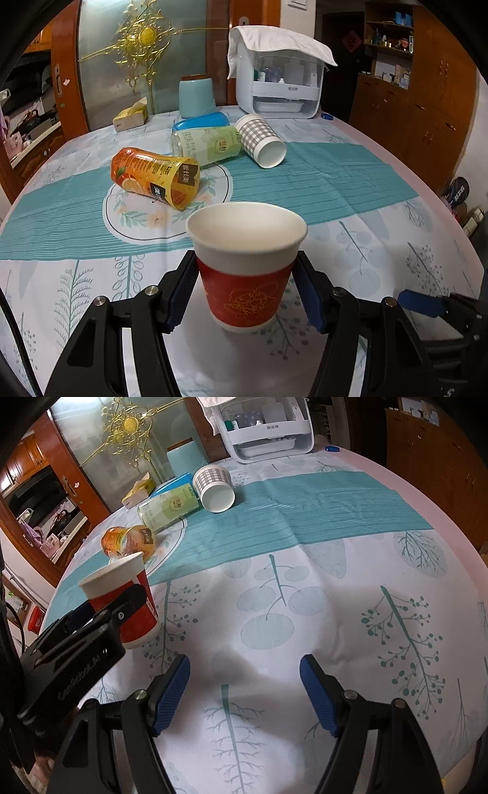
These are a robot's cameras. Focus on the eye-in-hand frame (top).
the grey checked cup @ [261, 141] real width: 58 mm
the green bottle @ [207, 143] z distance from camera: 265 mm
